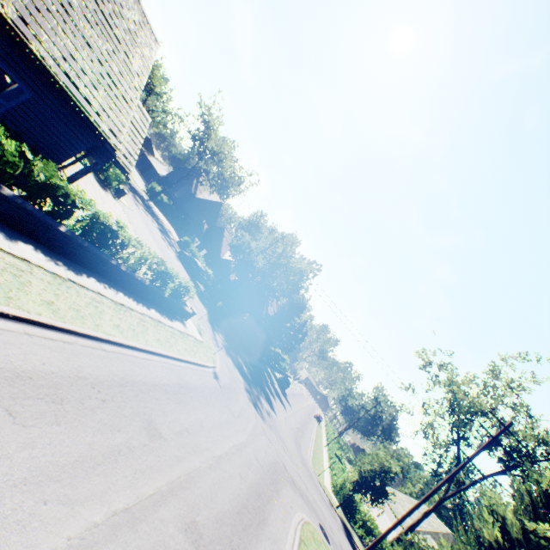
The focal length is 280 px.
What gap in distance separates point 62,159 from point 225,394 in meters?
13.5

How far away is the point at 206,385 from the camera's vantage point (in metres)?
14.1

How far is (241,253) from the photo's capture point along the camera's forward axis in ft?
118

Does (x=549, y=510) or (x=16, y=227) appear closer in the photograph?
(x=16, y=227)

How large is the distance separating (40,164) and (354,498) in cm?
3221

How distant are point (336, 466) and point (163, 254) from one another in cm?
3120

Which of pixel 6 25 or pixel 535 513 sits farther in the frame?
pixel 535 513

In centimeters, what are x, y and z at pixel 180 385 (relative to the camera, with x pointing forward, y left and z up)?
(1136, 389, -456)

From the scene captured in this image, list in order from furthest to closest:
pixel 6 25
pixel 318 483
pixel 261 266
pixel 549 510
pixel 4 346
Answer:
pixel 261 266 → pixel 318 483 → pixel 549 510 → pixel 6 25 → pixel 4 346

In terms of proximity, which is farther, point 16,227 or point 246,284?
point 246,284

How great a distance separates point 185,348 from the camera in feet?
47.0

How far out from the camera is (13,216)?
768cm

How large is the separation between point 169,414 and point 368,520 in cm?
2568

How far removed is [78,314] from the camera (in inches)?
314

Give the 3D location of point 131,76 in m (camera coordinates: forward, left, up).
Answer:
(11.39, 5.93, 8.24)

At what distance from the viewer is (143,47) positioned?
39.6 ft

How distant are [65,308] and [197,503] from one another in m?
6.46

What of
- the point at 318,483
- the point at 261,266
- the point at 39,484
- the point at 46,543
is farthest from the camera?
the point at 261,266

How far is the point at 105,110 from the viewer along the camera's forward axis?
1002 cm

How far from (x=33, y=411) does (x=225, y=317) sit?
29.3m

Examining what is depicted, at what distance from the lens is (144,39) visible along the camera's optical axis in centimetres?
1218

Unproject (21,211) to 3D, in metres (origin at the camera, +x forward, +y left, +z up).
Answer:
(7.71, 7.12, 1.77)

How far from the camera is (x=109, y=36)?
401 inches
